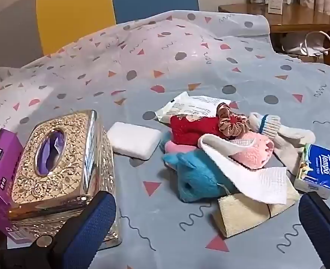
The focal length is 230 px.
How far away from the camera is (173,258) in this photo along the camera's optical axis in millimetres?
239

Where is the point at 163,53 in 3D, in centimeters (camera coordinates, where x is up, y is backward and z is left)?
(21.6, -59.5, 0.8)

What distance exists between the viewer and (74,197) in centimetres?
21.0

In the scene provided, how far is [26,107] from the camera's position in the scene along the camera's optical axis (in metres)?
0.587

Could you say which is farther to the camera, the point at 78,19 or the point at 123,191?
the point at 78,19

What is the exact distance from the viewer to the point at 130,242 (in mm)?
265

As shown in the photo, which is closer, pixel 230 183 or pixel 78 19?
pixel 230 183

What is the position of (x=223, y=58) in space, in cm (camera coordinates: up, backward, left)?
(20.3, -57.4, -15.3)

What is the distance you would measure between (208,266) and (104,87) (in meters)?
0.507

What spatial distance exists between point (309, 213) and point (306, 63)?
1.989ft

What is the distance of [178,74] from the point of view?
0.543 m

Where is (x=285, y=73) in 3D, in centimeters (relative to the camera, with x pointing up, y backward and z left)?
(15.4, -50.7, -30.0)

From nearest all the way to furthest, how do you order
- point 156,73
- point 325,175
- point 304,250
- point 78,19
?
point 304,250 → point 325,175 → point 156,73 → point 78,19

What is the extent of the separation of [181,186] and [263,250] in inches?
5.05

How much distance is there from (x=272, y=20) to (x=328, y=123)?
674 mm

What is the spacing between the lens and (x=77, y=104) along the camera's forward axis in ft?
1.828

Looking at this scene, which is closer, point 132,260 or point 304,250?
point 304,250

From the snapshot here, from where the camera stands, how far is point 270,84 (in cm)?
47.3

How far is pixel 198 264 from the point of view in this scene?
0.228 meters

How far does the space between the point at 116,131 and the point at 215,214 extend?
22.6 centimetres

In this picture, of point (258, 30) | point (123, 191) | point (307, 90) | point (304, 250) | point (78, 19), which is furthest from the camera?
point (78, 19)

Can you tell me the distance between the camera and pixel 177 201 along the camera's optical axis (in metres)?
0.301

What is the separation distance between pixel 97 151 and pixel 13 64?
1.031m
